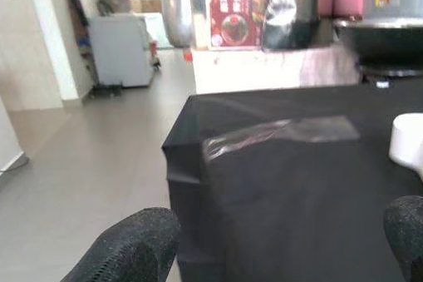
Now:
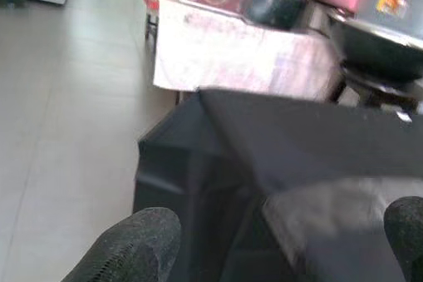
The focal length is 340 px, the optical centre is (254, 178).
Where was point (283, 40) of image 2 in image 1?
[303, 57]
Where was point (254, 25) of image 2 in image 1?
[273, 51]
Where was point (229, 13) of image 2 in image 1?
[251, 48]
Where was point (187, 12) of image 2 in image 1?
[215, 56]
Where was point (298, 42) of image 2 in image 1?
[318, 56]
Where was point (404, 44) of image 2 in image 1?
[399, 27]
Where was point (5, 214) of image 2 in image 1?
hidden
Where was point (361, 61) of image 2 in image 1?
[370, 55]
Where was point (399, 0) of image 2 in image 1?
out of view
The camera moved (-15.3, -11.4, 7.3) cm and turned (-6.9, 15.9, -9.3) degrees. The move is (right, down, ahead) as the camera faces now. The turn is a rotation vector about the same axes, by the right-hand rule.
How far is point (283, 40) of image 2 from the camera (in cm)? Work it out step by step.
Match in image 1: (303, 57)
Lens distortion: small
Corrected for the turn = (303, 57) rotated by (6.9, -15.9, 9.3) degrees = (232, 12)
Shift in x = 232 - 283 = -51 px
Pixels from centre = 232 - 254 = -22 px
Depth = (focal length * move right - pixels from centre * move ahead) / shift = (340 * (-15.3) - (-22) * 7.3) / (-51) = (-5202 - (-160.6)) / (-51) = -5041.4 / (-51) = 98.9 cm
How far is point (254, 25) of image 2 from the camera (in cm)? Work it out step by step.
Match in image 1: (273, 51)
Lens distortion: small
Corrected for the turn = (273, 51) rotated by (6.9, -15.9, 9.3) degrees = (202, -3)
Shift in x = 202 - 254 = -52 px
Pixels from centre = 202 - 254 = -52 px
Depth = (focal length * move right - pixels from centre * move ahead) / shift = (340 * (-15.3) - (-52) * 7.3) / (-52) = (-5202 - (-379.6)) / (-52) = -4822.4 / (-52) = 92.7 cm
